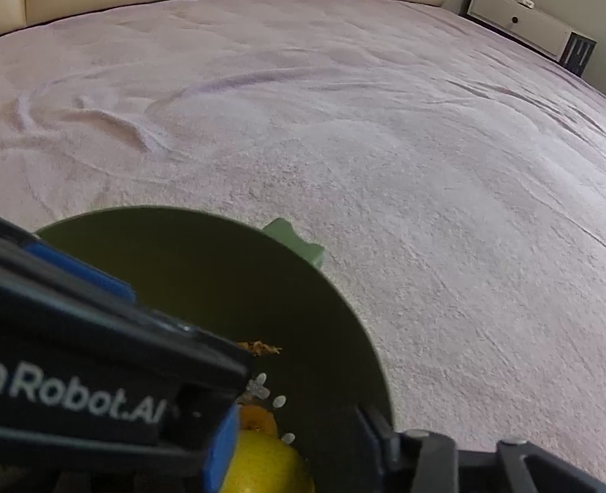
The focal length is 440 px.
- Point to the dark green bowl, then give the depth in mm. Answer N/A if you can't see it.
- (256, 286), 214 millimeters
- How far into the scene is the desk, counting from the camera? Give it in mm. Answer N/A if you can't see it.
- N/A
- Verify: the spot at pixel (335, 183) has smaller depth from the camera than the white cabinet. Answer N/A if you can't see it.
- Yep.
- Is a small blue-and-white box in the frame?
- Nope.
